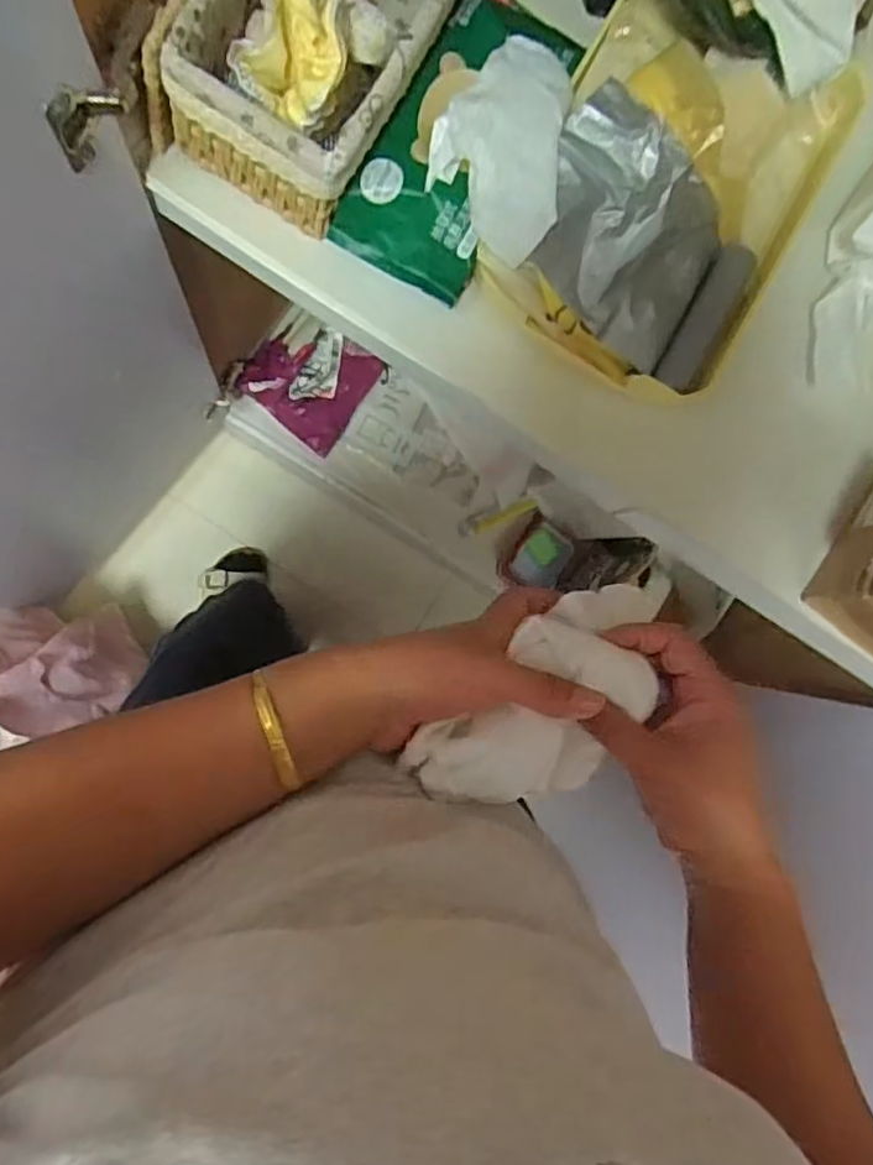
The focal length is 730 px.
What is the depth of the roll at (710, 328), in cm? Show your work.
Edge pixels: (748, 248), (671, 390)
True size ≈ 11.6 cm
Apparent size = √((748 - 671)² + (390 - 248)²) = 162 px
Distance = focal length · true size / apparent size = 730 · 11.6 / 162 = 52.3 cm
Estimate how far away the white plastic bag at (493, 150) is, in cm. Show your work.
Edge pixels: (512, 36), (512, 268)
True size ≈ 14.7 cm
Apparent size = 268 - 36 = 232 px
Distance = focal length · true size / apparent size = 730 · 14.7 / 232 = 46.3 cm
